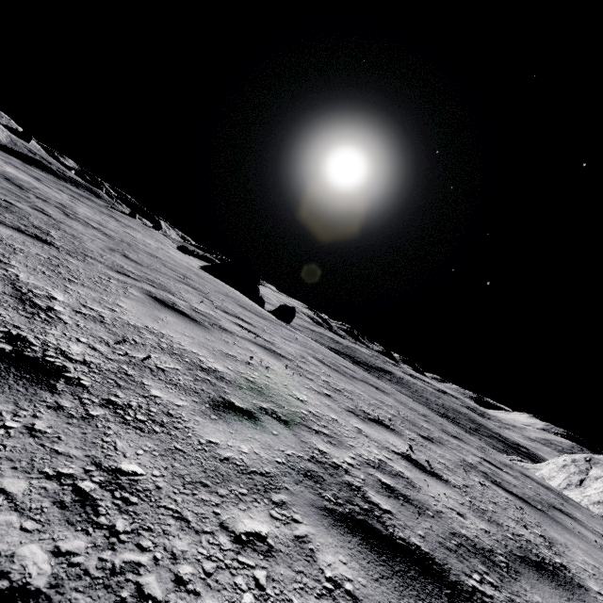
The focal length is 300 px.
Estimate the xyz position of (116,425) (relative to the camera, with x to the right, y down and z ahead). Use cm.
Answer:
(-90, 60, 146)

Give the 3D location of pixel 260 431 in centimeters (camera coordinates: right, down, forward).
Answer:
(-29, 93, 215)

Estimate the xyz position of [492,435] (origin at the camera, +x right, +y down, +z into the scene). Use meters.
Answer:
(34.73, 24.44, 54.88)

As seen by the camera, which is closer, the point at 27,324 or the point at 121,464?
the point at 121,464

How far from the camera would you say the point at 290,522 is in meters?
1.42

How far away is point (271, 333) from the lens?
7832 mm

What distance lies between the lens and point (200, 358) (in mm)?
3016

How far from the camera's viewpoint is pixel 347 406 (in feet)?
14.1

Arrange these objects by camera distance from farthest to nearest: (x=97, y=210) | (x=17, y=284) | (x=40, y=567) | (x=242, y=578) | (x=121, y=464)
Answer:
1. (x=97, y=210)
2. (x=17, y=284)
3. (x=121, y=464)
4. (x=242, y=578)
5. (x=40, y=567)

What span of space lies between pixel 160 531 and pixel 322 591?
65 cm

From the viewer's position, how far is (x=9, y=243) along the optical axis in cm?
356

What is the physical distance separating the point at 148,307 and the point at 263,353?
180cm

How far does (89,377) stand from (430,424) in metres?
7.08

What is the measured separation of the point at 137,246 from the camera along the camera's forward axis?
12305mm

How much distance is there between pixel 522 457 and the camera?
1956 inches

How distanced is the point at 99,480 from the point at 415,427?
563 centimetres

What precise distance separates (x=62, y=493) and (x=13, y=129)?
115 meters

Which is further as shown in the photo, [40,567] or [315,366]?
[315,366]

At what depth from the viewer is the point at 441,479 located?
129 inches

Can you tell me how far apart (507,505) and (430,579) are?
302 cm

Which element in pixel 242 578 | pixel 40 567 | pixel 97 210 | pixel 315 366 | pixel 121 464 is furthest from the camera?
pixel 97 210

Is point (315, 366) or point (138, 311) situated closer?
point (138, 311)

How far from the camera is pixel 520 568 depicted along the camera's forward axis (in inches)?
85.8
